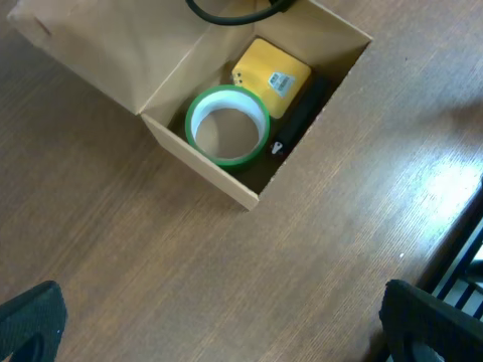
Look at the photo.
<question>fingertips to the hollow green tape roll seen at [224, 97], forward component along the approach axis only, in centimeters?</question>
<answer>Looks like 30.6 centimeters.</answer>
